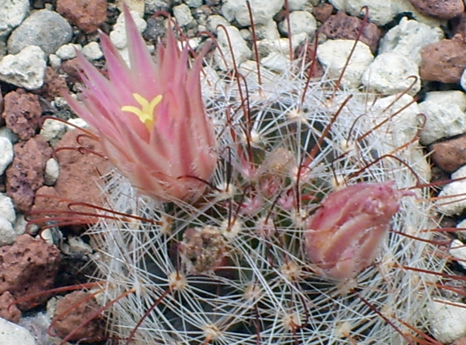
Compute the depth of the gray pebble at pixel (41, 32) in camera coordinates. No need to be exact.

15 centimetres from the camera.

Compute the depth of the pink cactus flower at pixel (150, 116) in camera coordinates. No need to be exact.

10 centimetres from the camera.

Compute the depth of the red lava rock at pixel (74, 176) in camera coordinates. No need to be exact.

14 centimetres from the camera.

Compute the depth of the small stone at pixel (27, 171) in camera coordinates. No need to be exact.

13 centimetres from the camera.

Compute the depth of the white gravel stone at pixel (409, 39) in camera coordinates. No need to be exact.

15 centimetres from the camera.

